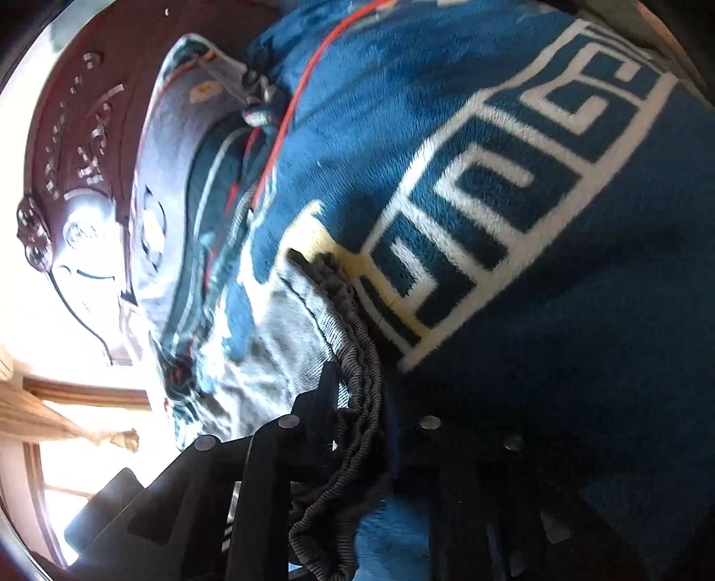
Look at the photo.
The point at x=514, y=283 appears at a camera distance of 3.0 inches.
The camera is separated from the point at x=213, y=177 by 10.7 inches.
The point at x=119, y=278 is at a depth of 29.9 inches.
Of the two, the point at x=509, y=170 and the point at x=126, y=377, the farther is the point at x=126, y=377.
